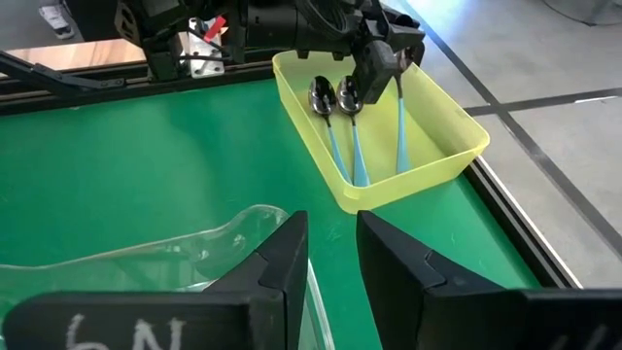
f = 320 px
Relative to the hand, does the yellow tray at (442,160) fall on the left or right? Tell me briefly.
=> From what I can see, right.
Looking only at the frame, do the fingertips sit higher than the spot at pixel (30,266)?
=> Yes.
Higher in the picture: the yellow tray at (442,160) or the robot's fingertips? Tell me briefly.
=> The yellow tray at (442,160) is higher in the picture.
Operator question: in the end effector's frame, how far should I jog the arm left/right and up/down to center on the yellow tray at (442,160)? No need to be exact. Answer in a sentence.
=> It's 13 cm right and 5 cm down.
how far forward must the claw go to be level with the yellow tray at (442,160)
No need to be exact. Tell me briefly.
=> 23 cm along the approach axis.
